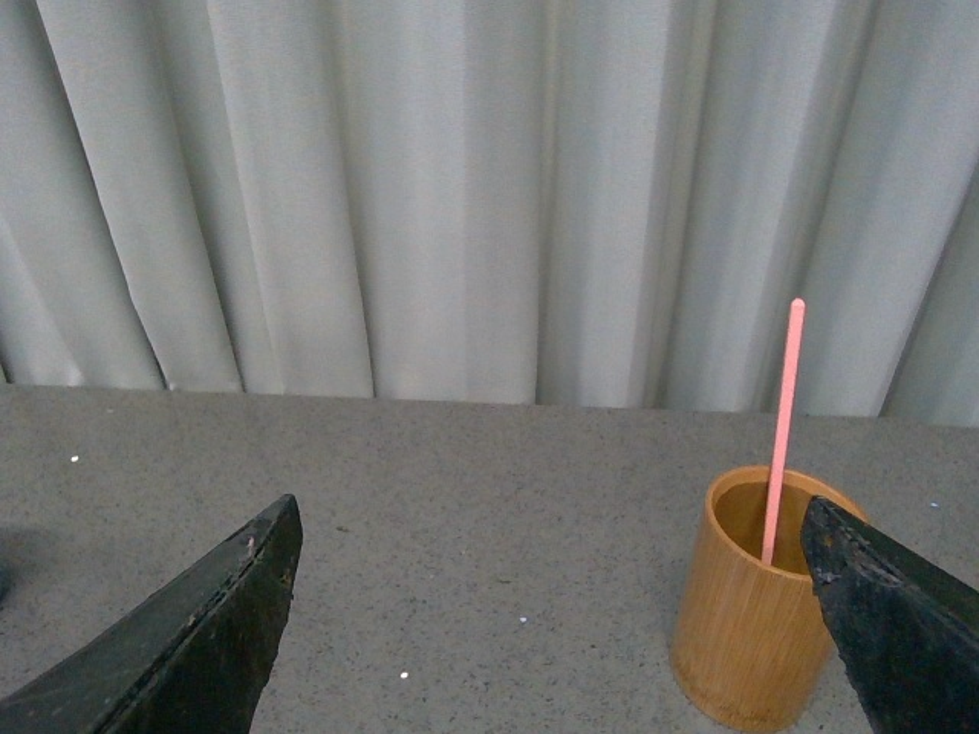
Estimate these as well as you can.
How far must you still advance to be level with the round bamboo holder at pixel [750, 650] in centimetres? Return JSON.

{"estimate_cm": 12.4}

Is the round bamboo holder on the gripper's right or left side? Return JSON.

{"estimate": "right"}

